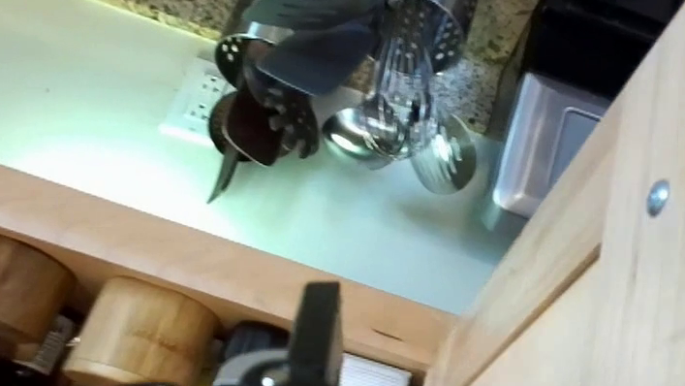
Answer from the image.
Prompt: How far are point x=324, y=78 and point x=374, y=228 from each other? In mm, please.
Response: 266

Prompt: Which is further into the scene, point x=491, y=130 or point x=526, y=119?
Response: point x=491, y=130

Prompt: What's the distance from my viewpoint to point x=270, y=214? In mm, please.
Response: 860

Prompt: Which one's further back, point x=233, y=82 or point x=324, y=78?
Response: point x=233, y=82

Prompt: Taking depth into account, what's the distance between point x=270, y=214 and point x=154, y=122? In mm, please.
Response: 183

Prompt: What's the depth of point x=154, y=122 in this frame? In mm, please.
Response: 896

